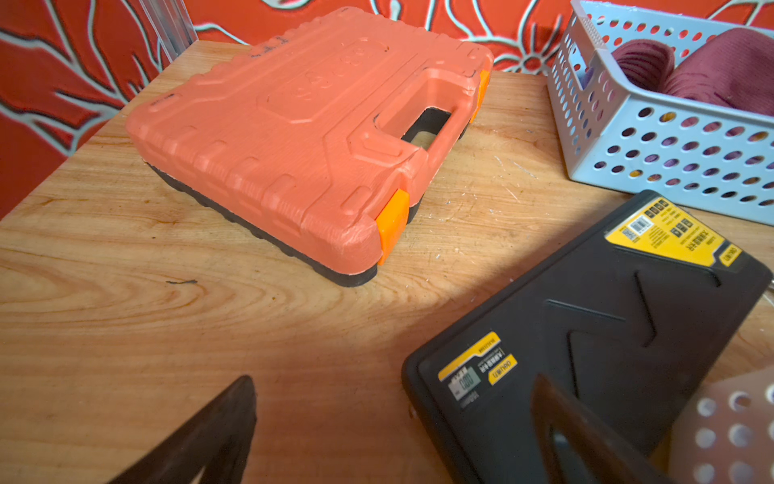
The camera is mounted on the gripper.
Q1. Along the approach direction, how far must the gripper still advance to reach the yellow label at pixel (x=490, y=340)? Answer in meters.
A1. 0.041 meters

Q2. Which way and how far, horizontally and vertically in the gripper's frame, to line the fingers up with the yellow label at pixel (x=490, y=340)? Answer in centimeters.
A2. right 5.2 centimeters; down 2.3 centimeters

